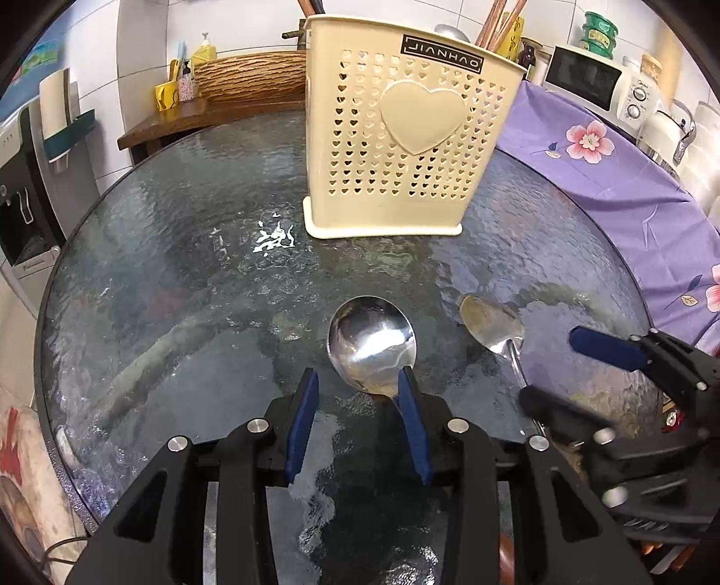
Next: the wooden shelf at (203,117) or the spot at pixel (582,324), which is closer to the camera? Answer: spot at pixel (582,324)
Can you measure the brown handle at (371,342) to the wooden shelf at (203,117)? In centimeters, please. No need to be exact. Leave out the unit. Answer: 72
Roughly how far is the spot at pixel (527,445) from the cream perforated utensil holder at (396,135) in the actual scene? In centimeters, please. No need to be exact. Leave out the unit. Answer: 17
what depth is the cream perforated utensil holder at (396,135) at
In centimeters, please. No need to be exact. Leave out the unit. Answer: 14
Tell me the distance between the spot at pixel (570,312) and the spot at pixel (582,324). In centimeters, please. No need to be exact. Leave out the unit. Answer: 2
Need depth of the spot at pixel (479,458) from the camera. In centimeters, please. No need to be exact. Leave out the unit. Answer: 6
